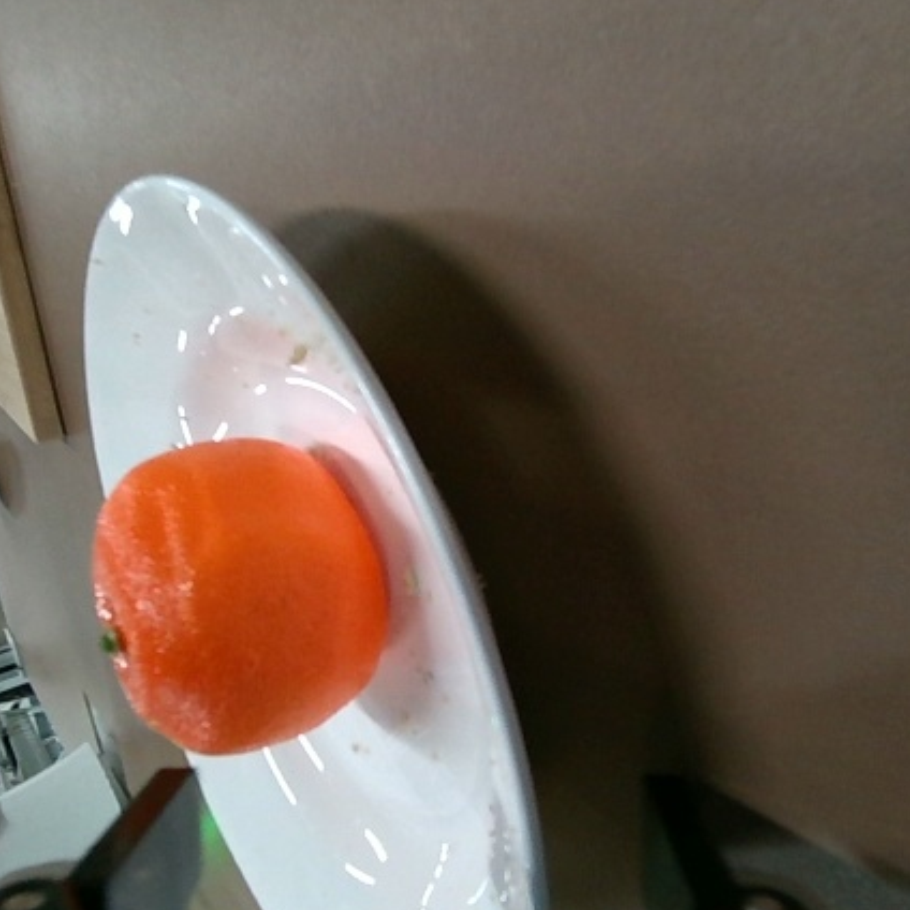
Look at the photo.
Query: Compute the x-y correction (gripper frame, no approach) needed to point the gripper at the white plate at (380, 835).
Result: left 0.6 inches, down 1.4 inches
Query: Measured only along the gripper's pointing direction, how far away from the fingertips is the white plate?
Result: ~2.0 inches
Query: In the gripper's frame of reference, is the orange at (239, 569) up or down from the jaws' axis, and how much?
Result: up 1.8 inches
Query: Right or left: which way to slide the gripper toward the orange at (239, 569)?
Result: left
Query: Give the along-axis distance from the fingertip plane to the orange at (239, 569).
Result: ~0.2 inches
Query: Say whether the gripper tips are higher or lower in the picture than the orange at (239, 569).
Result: lower
